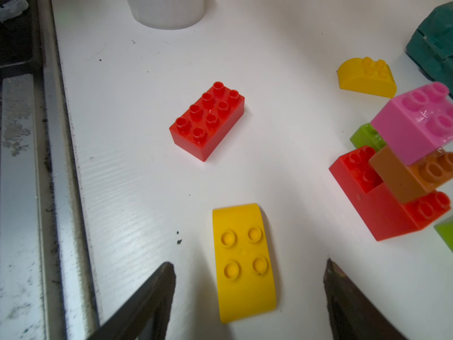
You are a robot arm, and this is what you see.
Prompt: narrower than 2 centimetres, the yellow brick near [245, 282]? True or false?
Response: False.

Prompt: Give an estimate of the distance between the yellow brick near [245, 282] and the small pink lego brick near [419, 122]. Use cm.
Response: Roughly 12.0 centimetres.

Prompt: Distance of the yellow brick near [245, 282] from the lens (cm)?
Response: Around 10.6 centimetres.

